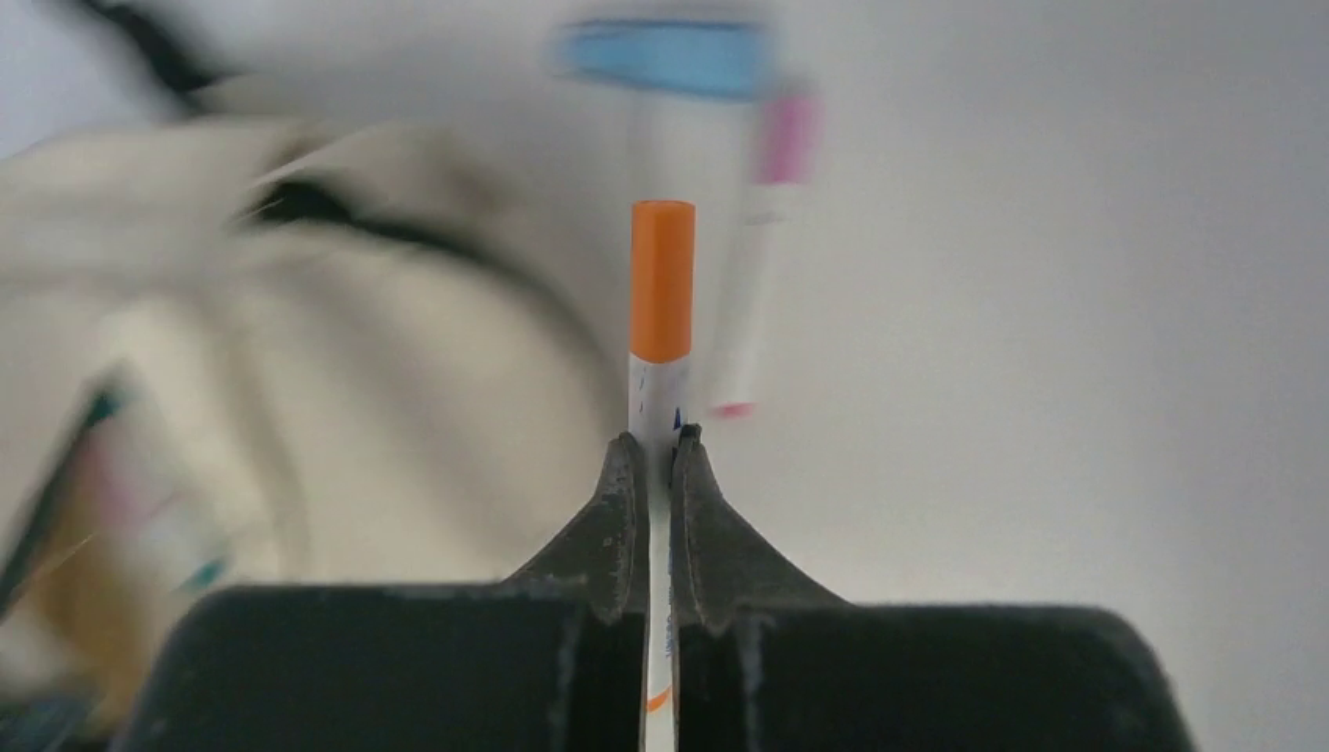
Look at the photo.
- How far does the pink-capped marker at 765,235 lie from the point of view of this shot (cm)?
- 25.8 centimetres
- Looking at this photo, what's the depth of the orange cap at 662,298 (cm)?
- 12.1 centimetres
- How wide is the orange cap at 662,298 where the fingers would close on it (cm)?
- 1.2 centimetres
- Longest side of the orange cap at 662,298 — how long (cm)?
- 2.9 centimetres
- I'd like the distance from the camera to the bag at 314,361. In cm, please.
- 25.8 centimetres
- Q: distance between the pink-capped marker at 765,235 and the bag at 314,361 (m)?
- 0.180 metres
